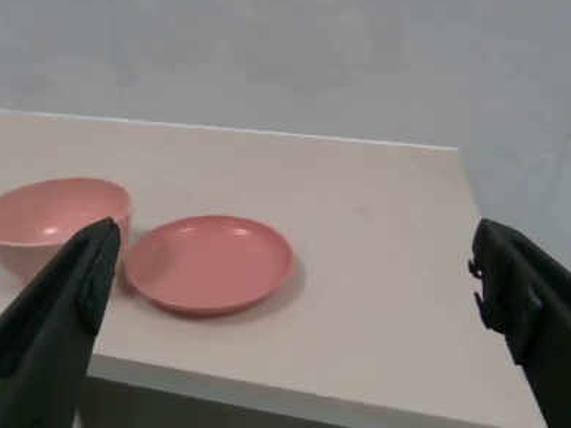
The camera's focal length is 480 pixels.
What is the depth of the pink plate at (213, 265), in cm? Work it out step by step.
Actual size ≈ 16.4 cm
Edge pixels: (125, 265), (292, 265)
Size in the image = 292 − 125 = 167 px
Distance from the camera = focal length × actual size / size in the image = 480 × 16.4 / 167 = 47.1 cm
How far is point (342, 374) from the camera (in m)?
0.373
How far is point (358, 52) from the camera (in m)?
0.768
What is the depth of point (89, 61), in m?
0.886
